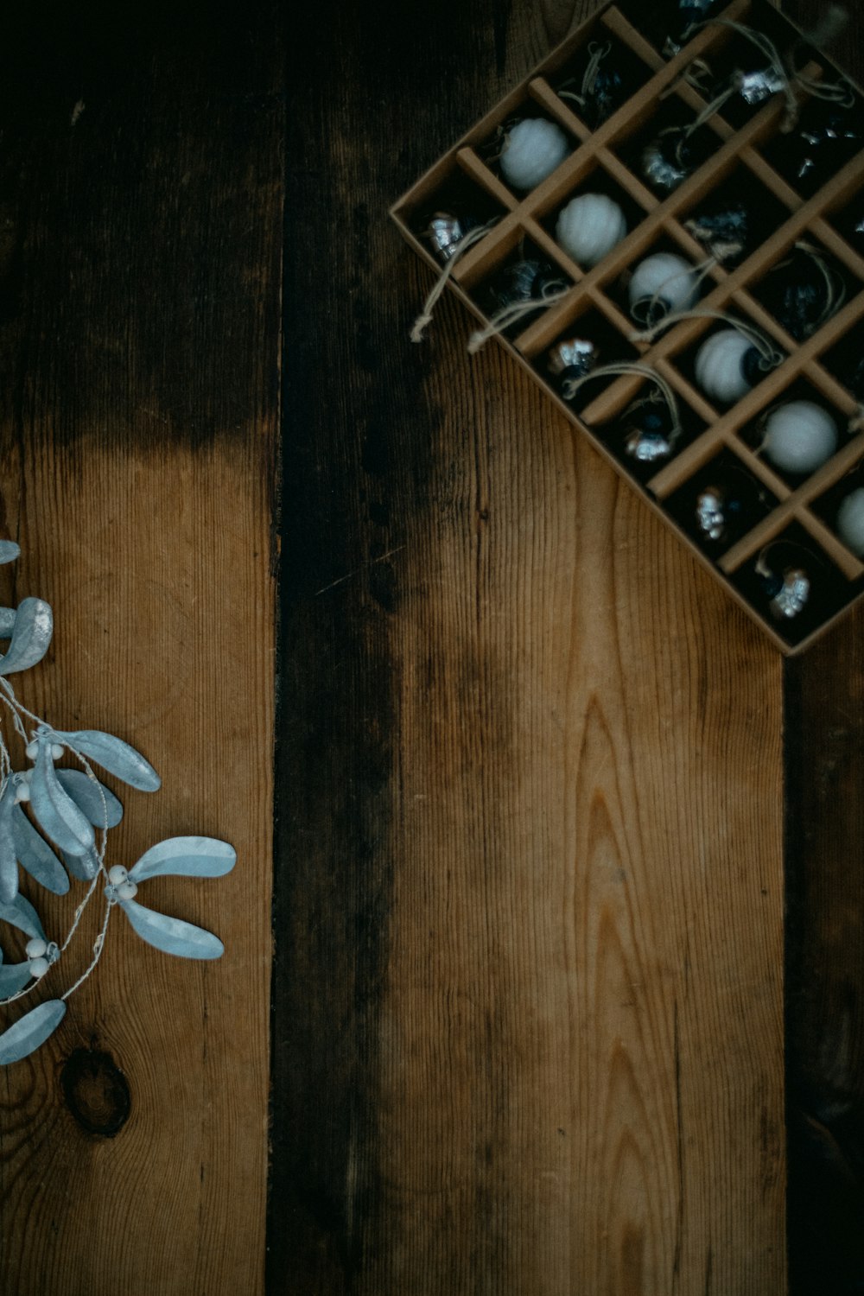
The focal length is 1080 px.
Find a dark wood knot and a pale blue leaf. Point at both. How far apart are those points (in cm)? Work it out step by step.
Dark wood knot: pixel (96, 1091), depth ≈ 44.3 cm
Pale blue leaf: pixel (57, 806), depth ≈ 42.8 cm
Gap in the image plane ≈ 11.9 cm
Depth gap = 44.3 - 42.8 = 1.5 cm
Straight-line distance = √(gap in the image plane² + depth gap²) = √(11.9² + 1.5²) = 12.0 cm
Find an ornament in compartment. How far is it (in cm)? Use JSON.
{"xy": [803, 290], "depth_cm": 38.4}
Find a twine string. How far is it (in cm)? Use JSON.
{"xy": [706, 314], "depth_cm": 38.0}
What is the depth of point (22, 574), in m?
0.449
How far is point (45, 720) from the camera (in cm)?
44.6
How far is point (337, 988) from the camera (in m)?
0.434
